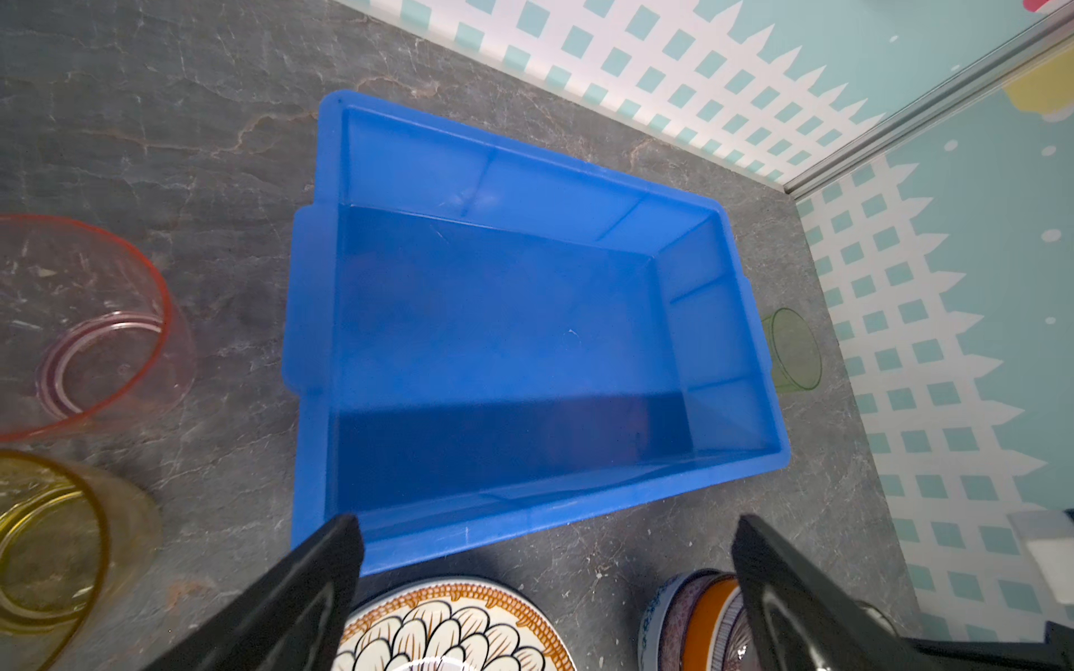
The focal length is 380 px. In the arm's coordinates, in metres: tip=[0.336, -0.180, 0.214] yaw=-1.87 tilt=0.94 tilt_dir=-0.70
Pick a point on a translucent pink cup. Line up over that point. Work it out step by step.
Translucent pink cup: pixel (98, 325)
Going straight down, the gripper lands at: (404, 506)
Error right in the picture ≈ -0.177 m
Error up in the picture ≈ 0.094 m
Picture right, in the arm's axes = (cos(yaw), sin(yaw)) = (cos(-1.87), sin(-1.87)) = (-0.295, -0.956)
Picture up, in the arm's axes = (-sin(yaw), cos(yaw)) = (0.956, -0.295)
Move = error right · picture right + error up · picture up = -0.177 · (-0.295, -0.956) + 0.094 · (0.956, -0.295) = (0.142, 0.141) m
Goal = tip + move = (0.336, -0.180) + (0.142, 0.141) = (0.478, -0.039) m
Length of the move = √(0.142² + 0.141²) = 0.200 m
Lined up before moving (within 0.02 m)? 0.200 ≥ 0.02, so no
